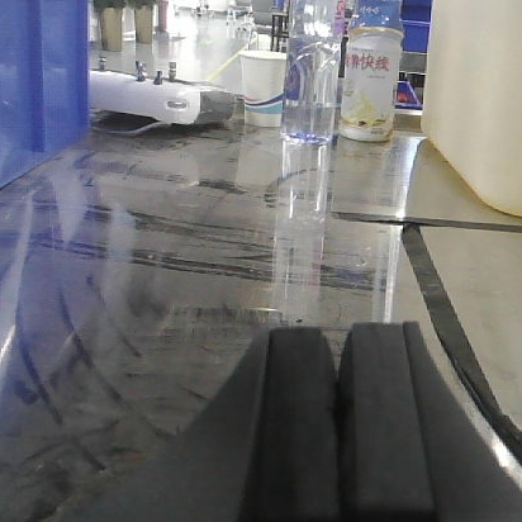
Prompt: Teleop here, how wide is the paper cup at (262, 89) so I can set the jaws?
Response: roughly 4.7cm

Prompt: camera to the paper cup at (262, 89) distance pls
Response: roughly 71.8cm

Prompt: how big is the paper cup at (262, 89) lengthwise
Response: roughly 8.7cm

